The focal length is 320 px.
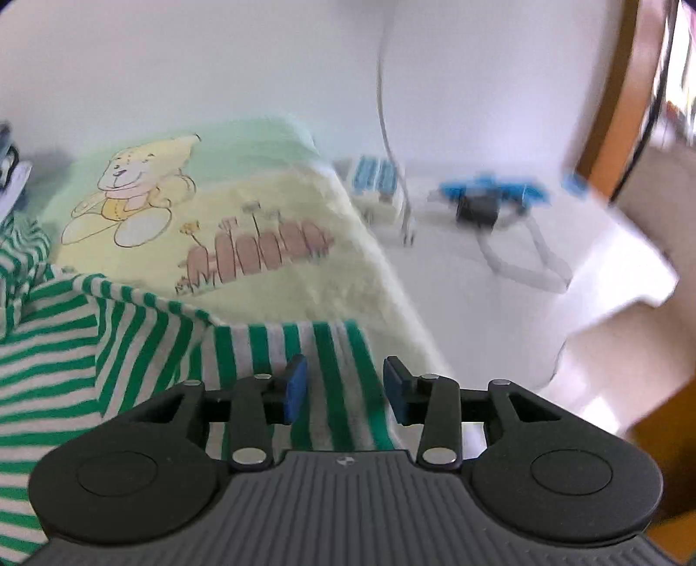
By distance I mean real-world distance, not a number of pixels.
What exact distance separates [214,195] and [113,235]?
117 millimetres

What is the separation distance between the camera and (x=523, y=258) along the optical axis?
0.466m

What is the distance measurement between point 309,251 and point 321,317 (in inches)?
2.58

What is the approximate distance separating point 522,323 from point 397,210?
0.788 ft

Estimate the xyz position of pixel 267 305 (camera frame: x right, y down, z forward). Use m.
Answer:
(-0.055, 0.013, 0.216)

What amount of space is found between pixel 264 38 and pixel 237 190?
280 mm

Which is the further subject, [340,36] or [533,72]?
[533,72]

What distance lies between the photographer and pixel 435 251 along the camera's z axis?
455 millimetres

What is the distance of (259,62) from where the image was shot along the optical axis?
400 millimetres

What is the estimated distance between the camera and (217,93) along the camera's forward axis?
0.415m

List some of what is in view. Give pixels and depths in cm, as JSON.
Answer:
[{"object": "blanket", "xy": [278, 183], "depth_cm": 32.6}]

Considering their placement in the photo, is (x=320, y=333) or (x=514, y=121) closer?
(x=320, y=333)

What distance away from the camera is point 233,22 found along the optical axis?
337 millimetres

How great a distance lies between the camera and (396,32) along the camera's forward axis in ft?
1.367

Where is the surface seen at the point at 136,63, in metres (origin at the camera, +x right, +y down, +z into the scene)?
(-0.318, -0.334, 0.320)

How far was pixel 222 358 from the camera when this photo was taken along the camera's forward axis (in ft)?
0.471

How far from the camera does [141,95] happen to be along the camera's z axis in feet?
1.190

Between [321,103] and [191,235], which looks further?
[321,103]
